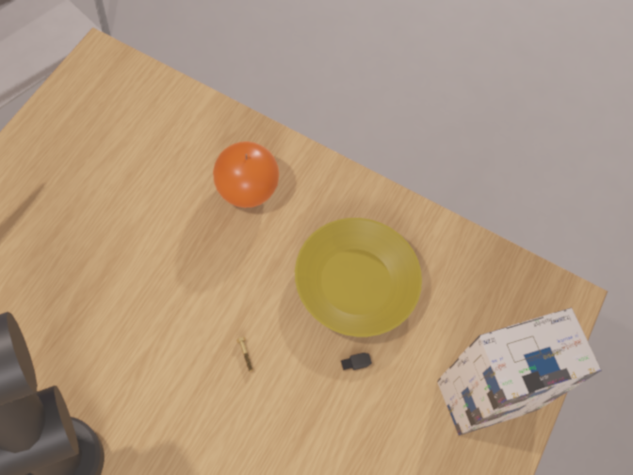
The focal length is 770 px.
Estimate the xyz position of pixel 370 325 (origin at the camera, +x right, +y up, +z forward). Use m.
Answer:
(0.064, -0.104, 0.909)

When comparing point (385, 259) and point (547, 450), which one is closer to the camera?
point (385, 259)

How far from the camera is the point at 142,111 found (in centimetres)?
102.3

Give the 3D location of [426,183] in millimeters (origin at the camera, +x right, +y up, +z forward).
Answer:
(259, 128, 1819)

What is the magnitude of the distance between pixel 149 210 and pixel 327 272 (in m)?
0.237

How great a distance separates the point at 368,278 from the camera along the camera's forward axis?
946 millimetres

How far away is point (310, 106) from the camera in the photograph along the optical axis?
1.882m

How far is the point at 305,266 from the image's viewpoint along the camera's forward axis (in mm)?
931

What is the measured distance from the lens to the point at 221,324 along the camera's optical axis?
0.909 meters

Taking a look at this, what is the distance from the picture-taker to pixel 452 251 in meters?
0.976

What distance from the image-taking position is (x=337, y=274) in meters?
0.945

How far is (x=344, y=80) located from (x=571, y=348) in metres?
1.291

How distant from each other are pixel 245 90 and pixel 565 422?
1.055m

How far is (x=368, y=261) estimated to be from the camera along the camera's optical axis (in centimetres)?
95.6

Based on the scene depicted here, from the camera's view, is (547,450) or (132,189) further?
(547,450)

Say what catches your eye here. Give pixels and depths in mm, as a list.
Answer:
- plug (356, 361): 896 mm
- box (517, 370): 731 mm
- plate (358, 277): 945 mm

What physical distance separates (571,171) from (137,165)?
122.3 centimetres
